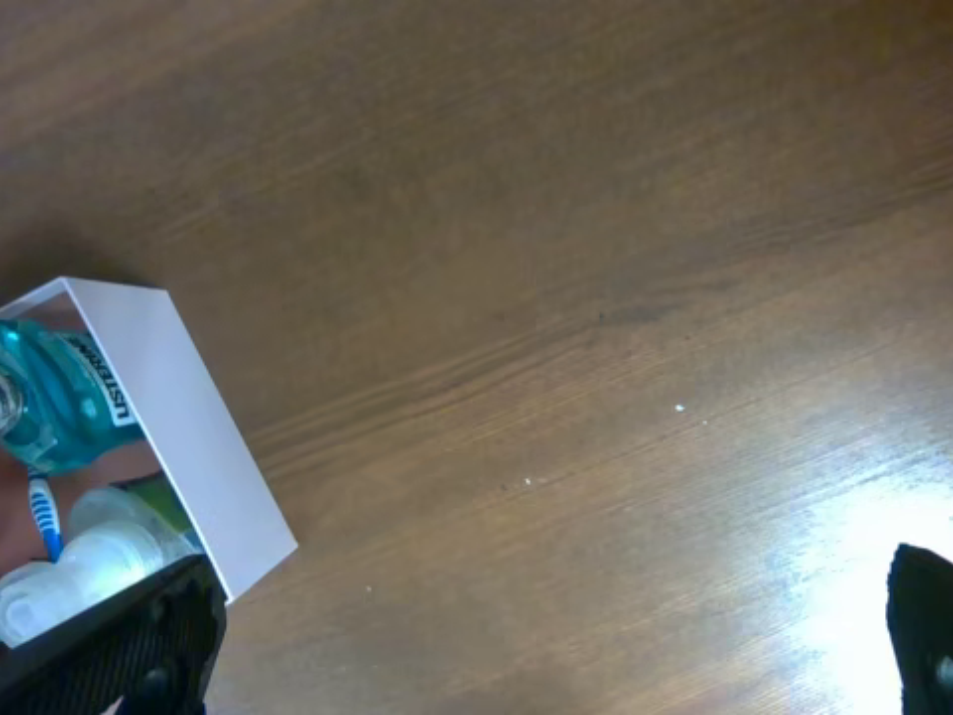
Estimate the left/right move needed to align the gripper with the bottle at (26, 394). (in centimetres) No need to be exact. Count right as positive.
-23

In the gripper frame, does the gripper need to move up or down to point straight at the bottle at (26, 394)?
down

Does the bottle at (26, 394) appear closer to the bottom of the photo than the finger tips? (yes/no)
no

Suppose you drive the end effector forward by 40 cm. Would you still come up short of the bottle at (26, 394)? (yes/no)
no

